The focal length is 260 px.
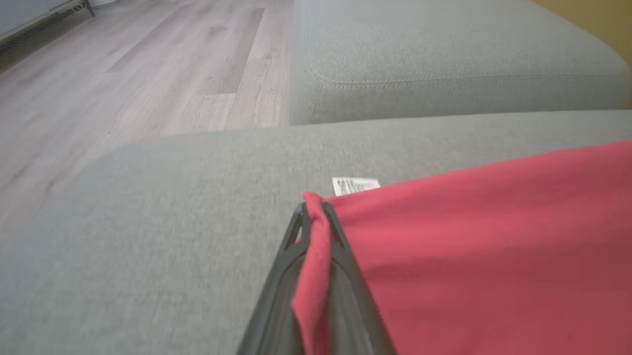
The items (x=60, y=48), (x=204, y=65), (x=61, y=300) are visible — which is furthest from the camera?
(x=60, y=48)

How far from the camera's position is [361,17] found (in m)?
0.469

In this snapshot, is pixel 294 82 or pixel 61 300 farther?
pixel 294 82

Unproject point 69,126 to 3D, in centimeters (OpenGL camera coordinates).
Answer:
(-93.4, 19.5, -92.8)

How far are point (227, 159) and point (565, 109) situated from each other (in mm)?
485

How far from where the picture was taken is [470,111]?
0.371 metres

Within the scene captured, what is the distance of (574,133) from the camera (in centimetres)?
20.7

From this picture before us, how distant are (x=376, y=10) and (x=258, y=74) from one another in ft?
2.478

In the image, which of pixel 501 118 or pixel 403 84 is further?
pixel 403 84

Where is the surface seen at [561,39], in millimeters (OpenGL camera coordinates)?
(389, 219, -394)

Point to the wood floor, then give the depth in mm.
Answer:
(110, 94), 1082 mm

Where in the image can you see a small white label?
[356, 186]

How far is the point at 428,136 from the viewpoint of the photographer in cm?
21.6

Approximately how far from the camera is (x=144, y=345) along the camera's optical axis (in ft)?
0.377

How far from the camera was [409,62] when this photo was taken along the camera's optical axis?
0.371 metres

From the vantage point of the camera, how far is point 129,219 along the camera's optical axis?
0.570ft

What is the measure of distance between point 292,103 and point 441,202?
0.341 metres

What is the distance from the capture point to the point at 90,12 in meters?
2.164

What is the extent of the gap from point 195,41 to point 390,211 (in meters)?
1.695
